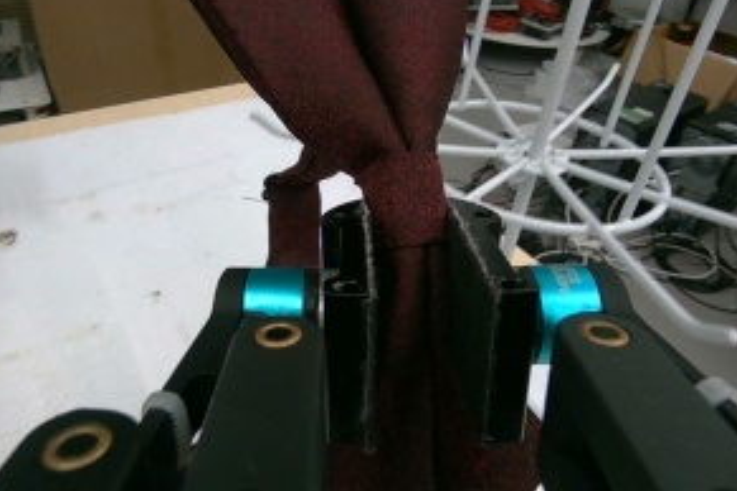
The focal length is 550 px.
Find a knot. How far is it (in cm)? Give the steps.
Position in the image: (398, 183)
Edges: (394, 158), (415, 244)
Size in the image = √((415 − 394)² + (244 − 158)²) = 89 px
Real size ≈ 1.6 cm
Depth = focal length × real size ÷ size in the image = 550 × 1.6 ÷ 89 = 9.9 cm
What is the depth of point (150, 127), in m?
0.642
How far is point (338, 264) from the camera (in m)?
0.090
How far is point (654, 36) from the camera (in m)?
2.097
